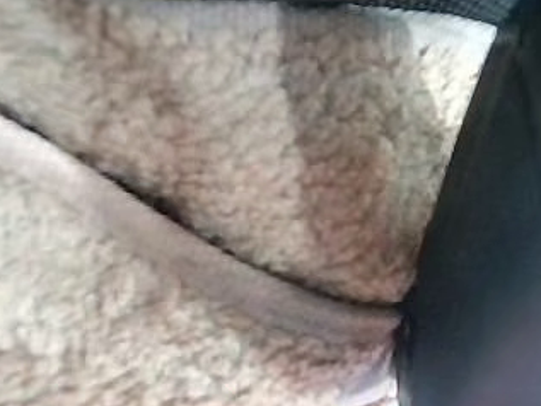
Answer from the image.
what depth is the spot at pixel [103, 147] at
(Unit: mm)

Close to 92 mm.

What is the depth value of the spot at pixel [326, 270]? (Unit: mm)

The camera is 87 mm from the spot at pixel [326, 270].

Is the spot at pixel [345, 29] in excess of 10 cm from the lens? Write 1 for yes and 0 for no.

0

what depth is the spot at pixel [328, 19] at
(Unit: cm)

8.1 cm or so.

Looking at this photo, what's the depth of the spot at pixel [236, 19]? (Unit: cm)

I'd estimate 8.2 cm.

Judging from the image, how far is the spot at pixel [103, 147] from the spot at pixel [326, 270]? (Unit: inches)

Somewhere around 1.6 in.

